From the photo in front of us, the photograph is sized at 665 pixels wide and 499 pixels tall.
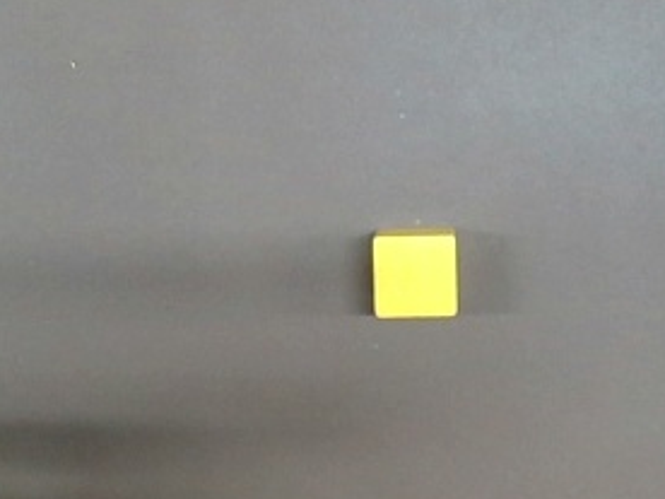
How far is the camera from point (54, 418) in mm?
645

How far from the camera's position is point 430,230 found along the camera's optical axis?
60.3 cm

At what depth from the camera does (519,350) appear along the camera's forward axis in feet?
1.989

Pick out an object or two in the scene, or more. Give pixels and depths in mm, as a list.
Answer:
- block (415,276): 565 mm

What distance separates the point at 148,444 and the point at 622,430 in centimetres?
32.1

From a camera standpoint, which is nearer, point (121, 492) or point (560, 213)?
point (560, 213)

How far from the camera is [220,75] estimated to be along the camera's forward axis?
0.608 meters

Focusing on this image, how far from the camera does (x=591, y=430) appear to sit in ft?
1.992

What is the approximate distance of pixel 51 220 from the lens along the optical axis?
630 mm

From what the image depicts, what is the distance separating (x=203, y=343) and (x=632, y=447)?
295mm

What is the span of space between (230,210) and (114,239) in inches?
3.16

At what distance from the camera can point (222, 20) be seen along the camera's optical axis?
603 millimetres

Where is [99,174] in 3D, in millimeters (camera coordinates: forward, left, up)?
(623, 151, 48)

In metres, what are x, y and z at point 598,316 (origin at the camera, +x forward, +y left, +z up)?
(0.598, -0.174, -0.044)

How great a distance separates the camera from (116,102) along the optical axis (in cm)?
61.6

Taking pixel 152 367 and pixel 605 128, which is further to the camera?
pixel 152 367

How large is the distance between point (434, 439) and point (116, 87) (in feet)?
1.020
